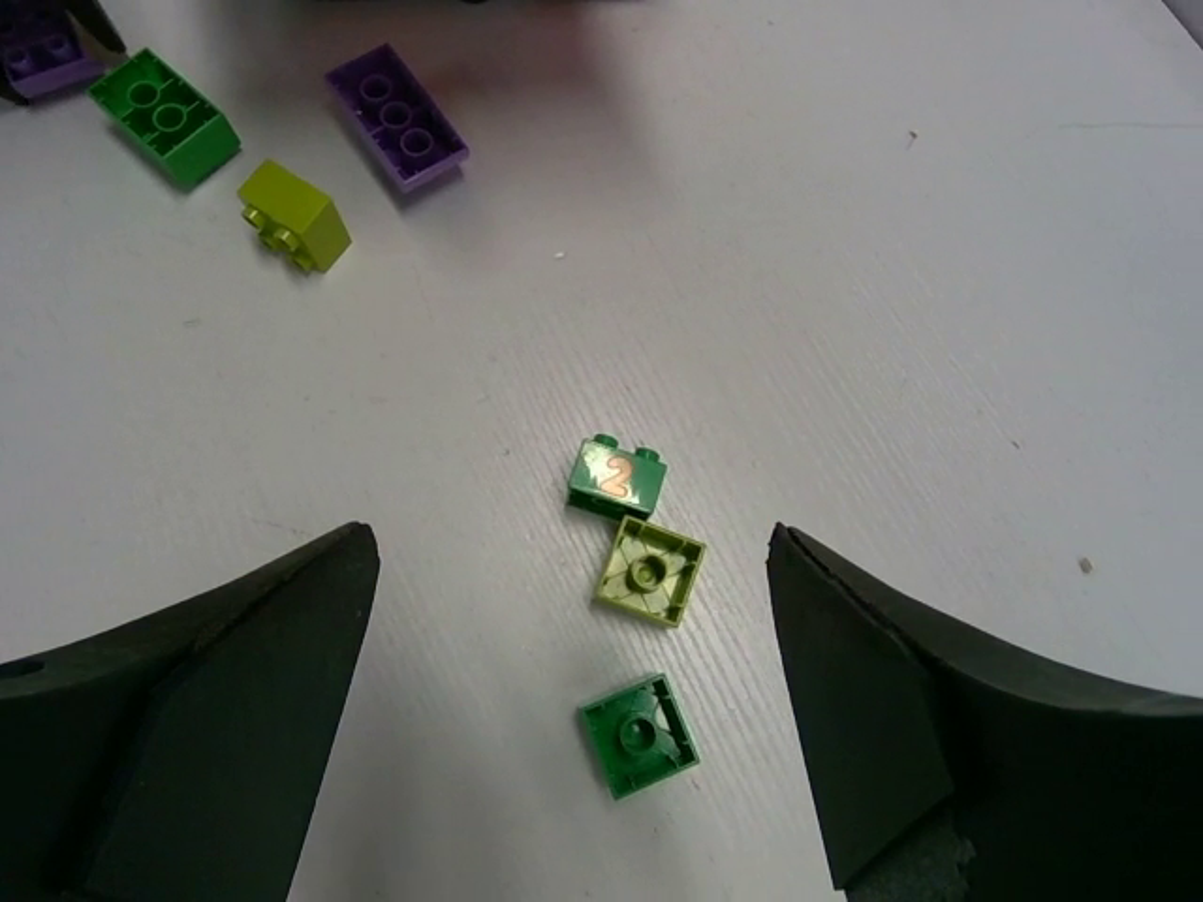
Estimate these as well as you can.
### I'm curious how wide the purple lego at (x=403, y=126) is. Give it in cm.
3.4 centimeters.

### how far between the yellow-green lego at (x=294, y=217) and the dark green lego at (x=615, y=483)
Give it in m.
0.160 meters.

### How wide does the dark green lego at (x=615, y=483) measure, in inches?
1.2 inches.

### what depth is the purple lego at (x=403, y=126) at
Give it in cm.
30.3 centimeters.

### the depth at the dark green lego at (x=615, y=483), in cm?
26.0 centimeters.

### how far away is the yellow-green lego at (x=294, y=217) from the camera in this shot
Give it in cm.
27.9 centimeters.

